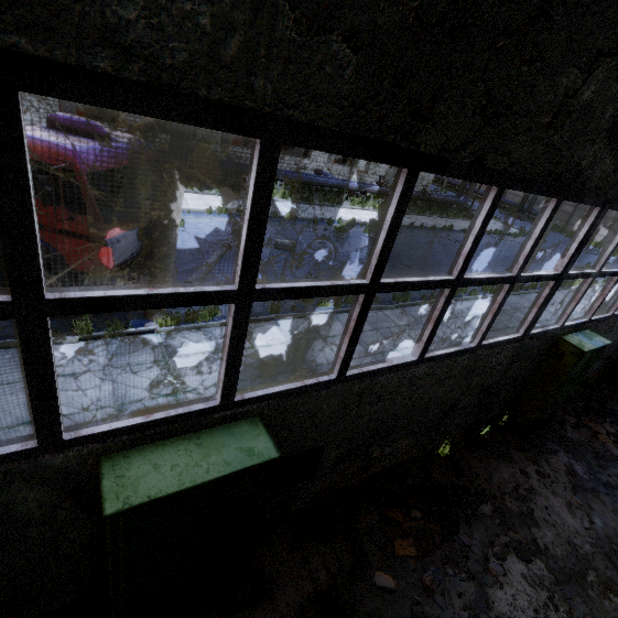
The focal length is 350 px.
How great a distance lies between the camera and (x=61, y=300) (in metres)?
2.07

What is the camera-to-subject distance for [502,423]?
800cm

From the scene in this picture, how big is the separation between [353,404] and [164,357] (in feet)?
16.0

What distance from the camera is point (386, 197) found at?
1244 inches

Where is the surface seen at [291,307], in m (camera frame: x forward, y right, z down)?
(10.44, -0.51, -0.05)

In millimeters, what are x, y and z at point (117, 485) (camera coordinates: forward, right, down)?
(2644, -1398, 1282)

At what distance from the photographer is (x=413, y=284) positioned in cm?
369

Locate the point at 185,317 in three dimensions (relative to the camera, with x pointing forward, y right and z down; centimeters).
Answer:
(869, -301, 20)

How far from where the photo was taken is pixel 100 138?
6.95 meters

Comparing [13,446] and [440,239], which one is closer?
[13,446]

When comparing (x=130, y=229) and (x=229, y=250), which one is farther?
(x=229, y=250)

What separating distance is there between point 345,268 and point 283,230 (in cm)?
410

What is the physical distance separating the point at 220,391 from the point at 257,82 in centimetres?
238

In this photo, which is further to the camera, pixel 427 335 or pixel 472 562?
pixel 472 562

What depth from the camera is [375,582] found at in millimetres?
4788

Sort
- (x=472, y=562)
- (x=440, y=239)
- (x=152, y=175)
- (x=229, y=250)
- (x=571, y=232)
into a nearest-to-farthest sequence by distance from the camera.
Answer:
(x=472, y=562) < (x=229, y=250) < (x=152, y=175) < (x=440, y=239) < (x=571, y=232)

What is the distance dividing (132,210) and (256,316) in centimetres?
399

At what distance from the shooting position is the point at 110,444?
2.79m

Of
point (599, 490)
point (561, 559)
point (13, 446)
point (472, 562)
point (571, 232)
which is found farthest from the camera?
point (571, 232)

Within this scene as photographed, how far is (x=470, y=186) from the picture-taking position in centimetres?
3279

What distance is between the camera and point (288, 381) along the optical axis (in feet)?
12.1

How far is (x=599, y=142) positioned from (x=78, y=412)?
8.32 meters

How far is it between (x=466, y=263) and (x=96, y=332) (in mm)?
7557
